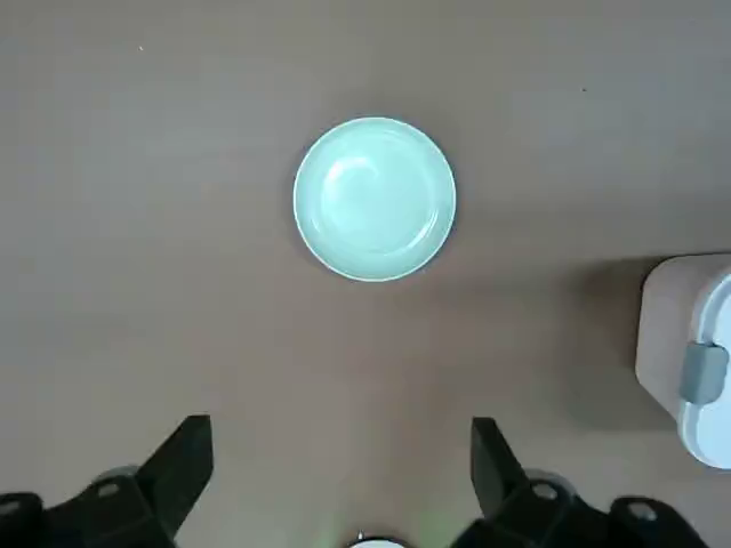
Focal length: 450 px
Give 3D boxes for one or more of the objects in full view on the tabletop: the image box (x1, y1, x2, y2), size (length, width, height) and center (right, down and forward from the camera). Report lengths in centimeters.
light green plate: [294, 118, 456, 281]; [19.6, 19.3, 1.9]; [1.1, -9.1, 56.1] cm

